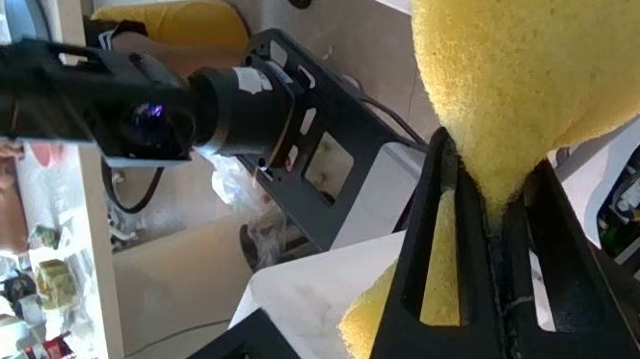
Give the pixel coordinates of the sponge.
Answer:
(539, 11)

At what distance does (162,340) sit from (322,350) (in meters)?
1.525

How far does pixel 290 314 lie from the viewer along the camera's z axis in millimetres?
323

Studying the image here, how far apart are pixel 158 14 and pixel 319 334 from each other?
219.8 centimetres

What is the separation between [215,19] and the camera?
2397 mm

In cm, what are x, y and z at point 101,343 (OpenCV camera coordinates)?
(-53.3, 40.8, 167.1)

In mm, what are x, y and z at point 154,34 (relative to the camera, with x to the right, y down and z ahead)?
(-566, -513, 2297)

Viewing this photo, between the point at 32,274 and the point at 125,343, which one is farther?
the point at 32,274

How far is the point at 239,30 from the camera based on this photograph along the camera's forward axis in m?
2.421

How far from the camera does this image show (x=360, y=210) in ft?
1.915

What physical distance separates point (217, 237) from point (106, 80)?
6.155 ft

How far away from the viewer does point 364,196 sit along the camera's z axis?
1.909 ft

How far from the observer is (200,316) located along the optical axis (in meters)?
1.814

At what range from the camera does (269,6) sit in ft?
7.507

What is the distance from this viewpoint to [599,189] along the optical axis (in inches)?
42.59

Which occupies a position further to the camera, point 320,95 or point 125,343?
point 125,343

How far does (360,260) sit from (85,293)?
1429mm

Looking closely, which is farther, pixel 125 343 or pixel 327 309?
pixel 125 343
